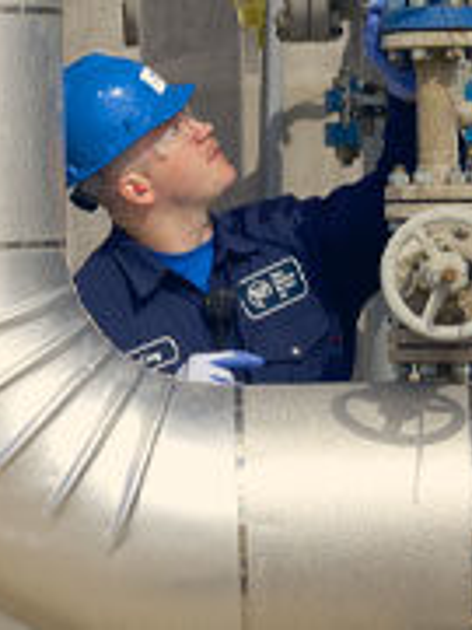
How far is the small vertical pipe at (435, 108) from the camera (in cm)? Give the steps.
Opposite edges: (438, 50), (438, 182)
Actual span ≈ 23.0 cm
Span in pixels = 182 - 50 = 132 px
Focal length ≈ 2720 px
Distance from the camera = focal length × actual span / span in pixels = 2720 × 23.0 / 132 = 473.9 cm
